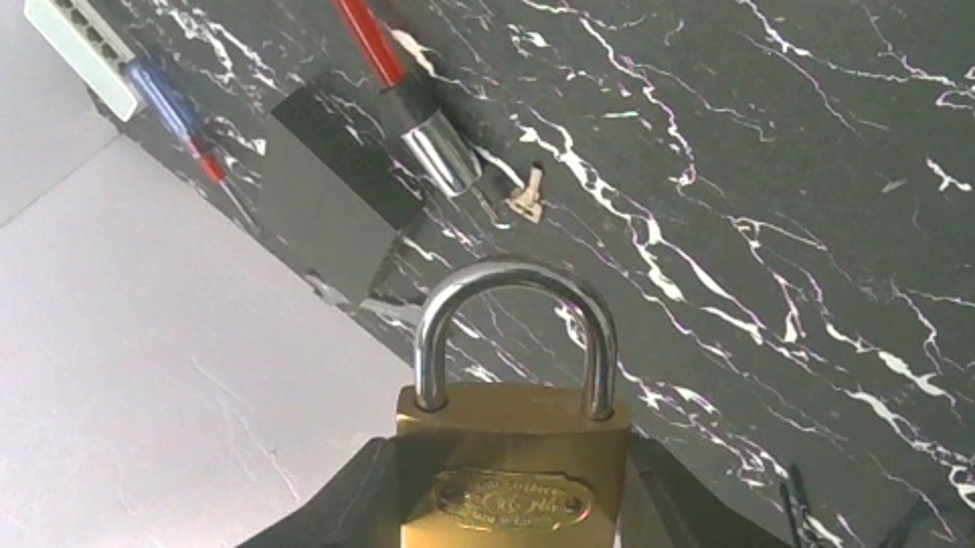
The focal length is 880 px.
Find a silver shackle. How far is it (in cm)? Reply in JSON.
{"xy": [500, 271], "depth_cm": 12.6}
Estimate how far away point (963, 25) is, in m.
0.236
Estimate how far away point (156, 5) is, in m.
0.556
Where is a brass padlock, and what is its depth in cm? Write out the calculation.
Location: (512, 447)
Edges: (399, 414), (628, 414)
Apparent size = 628 - 399 = 229 px
True size ≈ 3.6 cm
Depth = focal length × true size / apparent size = 880 × 3.6 / 229 = 13.8 cm
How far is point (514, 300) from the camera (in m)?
0.542
